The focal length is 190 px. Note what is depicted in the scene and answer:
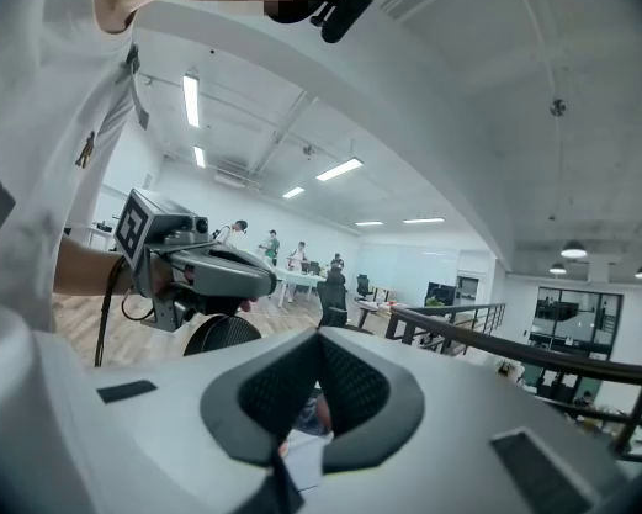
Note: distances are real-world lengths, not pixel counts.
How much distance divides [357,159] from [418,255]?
3928mm

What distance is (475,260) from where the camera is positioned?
4.150 meters

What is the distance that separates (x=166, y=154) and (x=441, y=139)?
6.427 m

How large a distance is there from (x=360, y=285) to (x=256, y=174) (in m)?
4.934

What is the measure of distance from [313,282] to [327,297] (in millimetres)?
1869

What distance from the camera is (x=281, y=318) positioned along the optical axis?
10.563 feet

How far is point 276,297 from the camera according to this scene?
4.397 metres

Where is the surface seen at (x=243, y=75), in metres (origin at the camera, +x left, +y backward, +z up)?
(1.064, -1.711, 2.422)

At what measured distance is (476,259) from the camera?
4133mm

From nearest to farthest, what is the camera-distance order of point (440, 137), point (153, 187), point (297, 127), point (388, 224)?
point (440, 137) → point (297, 127) → point (153, 187) → point (388, 224)

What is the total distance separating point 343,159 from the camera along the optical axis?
149.40 inches

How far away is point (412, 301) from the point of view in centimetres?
510.5

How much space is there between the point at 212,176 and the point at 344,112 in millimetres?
5309

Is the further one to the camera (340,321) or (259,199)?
(259,199)

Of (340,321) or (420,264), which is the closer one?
(340,321)

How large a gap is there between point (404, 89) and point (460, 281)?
517.0cm

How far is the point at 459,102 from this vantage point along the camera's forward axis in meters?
1.295

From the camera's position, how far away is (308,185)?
5.587 m

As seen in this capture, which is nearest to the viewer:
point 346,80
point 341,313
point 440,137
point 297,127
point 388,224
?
point 346,80

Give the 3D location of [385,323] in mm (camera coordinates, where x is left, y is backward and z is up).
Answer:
(-1503, -4214, -1591)

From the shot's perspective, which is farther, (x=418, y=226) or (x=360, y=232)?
(x=360, y=232)

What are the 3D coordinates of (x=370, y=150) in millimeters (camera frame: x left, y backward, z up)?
(-978, -3212, 2054)

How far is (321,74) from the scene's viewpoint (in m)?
0.677
